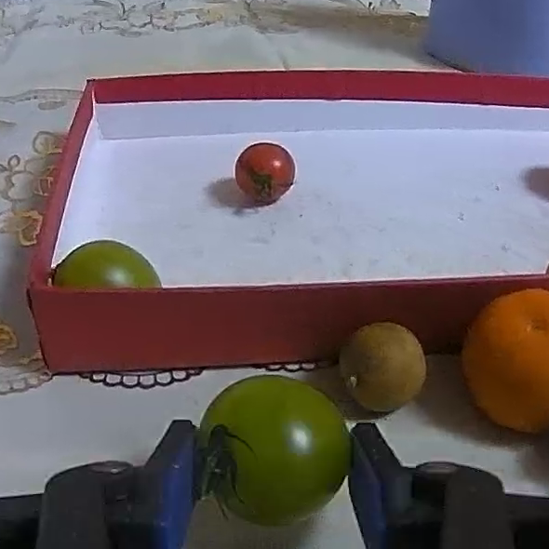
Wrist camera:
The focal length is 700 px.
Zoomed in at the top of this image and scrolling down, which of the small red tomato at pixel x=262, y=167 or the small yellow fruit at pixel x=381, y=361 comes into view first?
the small red tomato
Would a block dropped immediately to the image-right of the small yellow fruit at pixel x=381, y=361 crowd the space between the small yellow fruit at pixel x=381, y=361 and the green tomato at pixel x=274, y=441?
no
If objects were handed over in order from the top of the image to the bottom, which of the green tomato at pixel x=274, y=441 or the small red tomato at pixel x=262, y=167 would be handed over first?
the small red tomato
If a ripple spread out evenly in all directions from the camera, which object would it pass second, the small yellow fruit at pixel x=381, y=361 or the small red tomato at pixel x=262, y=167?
the small red tomato
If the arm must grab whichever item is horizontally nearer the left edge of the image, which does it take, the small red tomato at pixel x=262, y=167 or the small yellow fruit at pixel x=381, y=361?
the small red tomato
